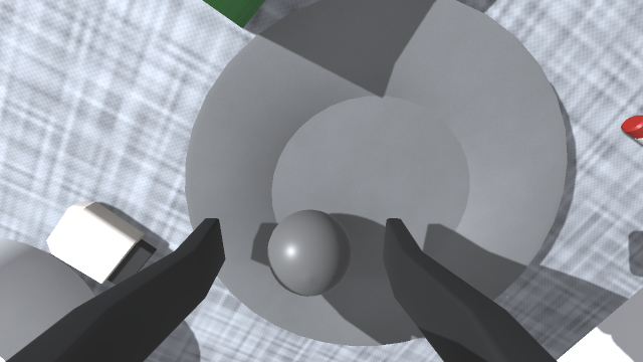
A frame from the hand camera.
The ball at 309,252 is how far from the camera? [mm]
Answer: Close to 113mm.
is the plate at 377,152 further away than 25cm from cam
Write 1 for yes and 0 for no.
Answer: 0
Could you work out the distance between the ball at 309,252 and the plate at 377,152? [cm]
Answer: It's about 6.0cm.
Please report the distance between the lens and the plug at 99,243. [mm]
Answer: 148mm.
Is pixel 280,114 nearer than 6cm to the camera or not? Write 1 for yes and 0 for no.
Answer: 0
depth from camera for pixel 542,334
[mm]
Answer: Estimated at 186mm.
